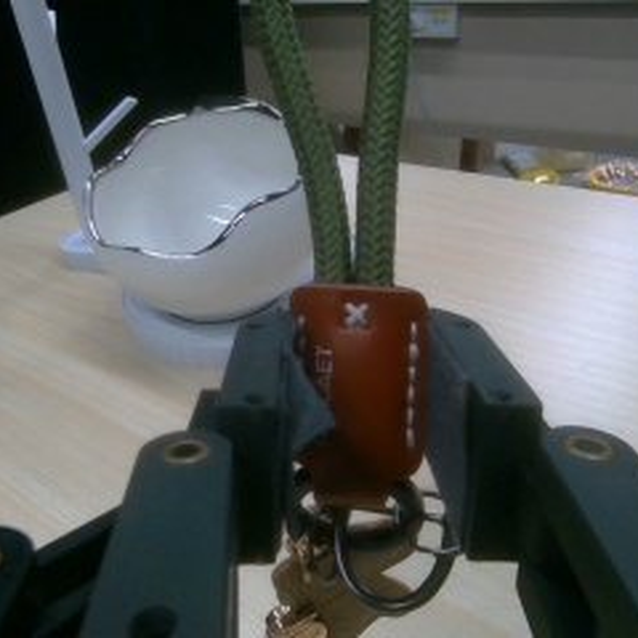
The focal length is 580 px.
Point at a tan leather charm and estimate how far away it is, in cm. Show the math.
Position in the image: (362, 322)
Endpoints: (358, 285), (358, 506)
Size in the image = 506 − 285 = 221 px
True size ≈ 3.3 cm
Distance from the camera = focal length × true size ÷ size in the image = 580 × 3.3 ÷ 221 = 8.7 cm
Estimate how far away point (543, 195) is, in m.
0.48
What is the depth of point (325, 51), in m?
1.67
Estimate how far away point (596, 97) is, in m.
1.44
